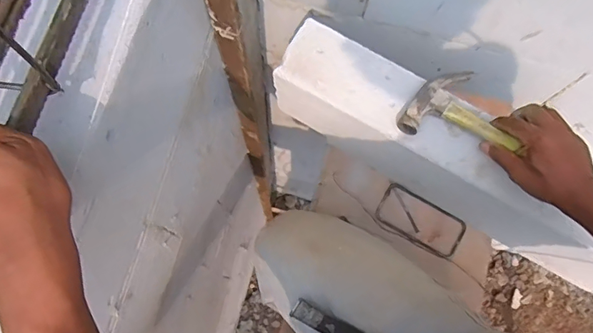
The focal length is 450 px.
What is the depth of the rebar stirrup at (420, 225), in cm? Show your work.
Edge pixels: (380, 199), (458, 244)
Real span ≈ 15.4 cm
Span in pixels = sqrt((458 - 380)^2 + (244 - 199)^2) = 90 px
Distance from the camera = focal length * real span / span in pixels = 450 * 15.4 / 90 = 77.0 cm
